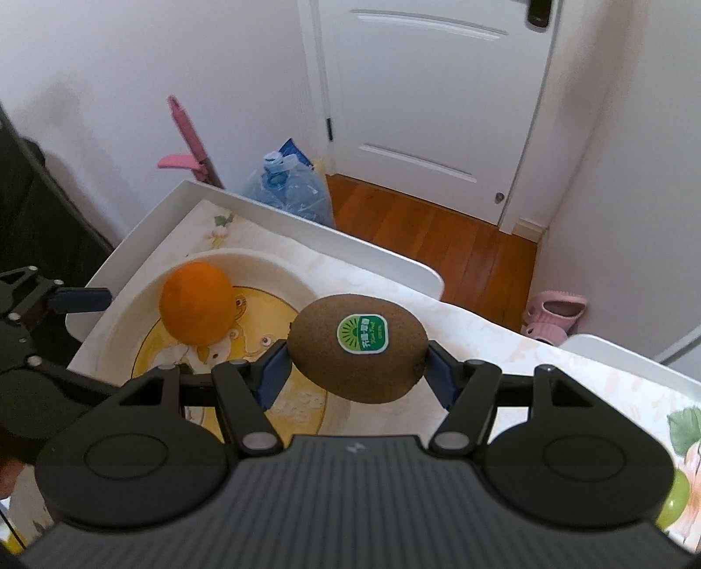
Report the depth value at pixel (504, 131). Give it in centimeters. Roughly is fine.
Close to 91 cm.
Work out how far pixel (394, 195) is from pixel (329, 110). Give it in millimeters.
459 mm or so.
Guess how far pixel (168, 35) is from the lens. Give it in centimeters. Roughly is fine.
Depth: 53 cm.
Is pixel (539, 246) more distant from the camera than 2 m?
No
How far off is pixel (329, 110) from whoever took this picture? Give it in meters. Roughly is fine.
Looks like 1.18 m.
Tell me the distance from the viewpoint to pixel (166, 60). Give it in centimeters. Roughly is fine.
It's about 56 cm away.
